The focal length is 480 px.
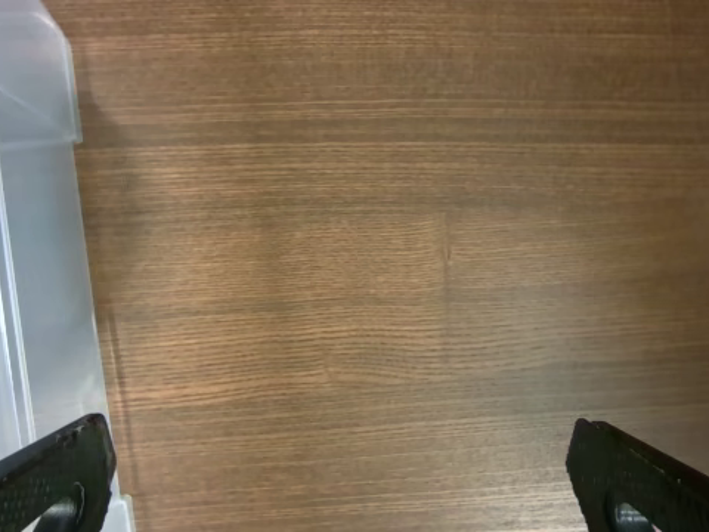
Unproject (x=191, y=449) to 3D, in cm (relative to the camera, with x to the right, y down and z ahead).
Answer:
(-9.4, 10.6, 27.4)

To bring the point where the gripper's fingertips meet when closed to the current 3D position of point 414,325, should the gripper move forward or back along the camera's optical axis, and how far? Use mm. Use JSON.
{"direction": "forward", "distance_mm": 197}

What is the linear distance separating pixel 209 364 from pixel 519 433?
0.194 metres

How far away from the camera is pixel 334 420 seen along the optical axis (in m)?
0.285

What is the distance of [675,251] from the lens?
314mm

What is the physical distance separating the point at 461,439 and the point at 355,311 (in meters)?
0.103

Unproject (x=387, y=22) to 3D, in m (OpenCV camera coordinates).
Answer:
(0.020, -0.150, 0.294)

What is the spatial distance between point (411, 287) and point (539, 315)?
3.34 inches

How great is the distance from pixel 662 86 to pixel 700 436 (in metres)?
0.233

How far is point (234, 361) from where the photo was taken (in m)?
0.278

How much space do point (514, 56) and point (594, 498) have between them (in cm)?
28.5

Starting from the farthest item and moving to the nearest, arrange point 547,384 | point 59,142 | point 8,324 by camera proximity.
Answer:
point 547,384 > point 59,142 > point 8,324

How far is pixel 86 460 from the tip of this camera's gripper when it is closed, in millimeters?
48

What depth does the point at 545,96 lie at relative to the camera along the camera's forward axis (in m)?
0.305

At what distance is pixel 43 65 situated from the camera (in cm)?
24.3

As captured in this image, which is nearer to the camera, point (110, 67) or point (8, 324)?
point (8, 324)

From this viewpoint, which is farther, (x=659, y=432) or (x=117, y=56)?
(x=659, y=432)

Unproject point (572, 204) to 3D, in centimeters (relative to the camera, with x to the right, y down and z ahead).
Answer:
(13.9, -3.9, 30.6)

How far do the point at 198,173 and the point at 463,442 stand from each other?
0.226 metres

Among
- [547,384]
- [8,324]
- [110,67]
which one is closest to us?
[8,324]

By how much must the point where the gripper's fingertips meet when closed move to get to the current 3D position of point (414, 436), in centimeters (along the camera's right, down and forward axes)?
(3.7, 6.9, 19.5)

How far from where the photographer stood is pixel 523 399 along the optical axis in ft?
0.982

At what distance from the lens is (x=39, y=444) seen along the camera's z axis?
0.077 m

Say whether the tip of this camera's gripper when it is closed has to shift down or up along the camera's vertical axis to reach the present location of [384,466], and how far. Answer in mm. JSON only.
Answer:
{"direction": "down", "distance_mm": 86}

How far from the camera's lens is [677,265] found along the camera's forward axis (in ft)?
1.031

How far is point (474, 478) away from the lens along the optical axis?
0.294 metres
